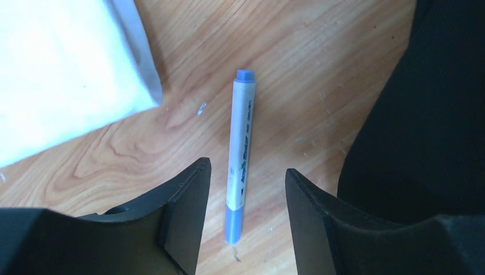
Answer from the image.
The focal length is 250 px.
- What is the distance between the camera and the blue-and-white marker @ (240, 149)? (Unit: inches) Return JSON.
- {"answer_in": 6.2}
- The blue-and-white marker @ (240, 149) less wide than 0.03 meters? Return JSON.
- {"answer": true}
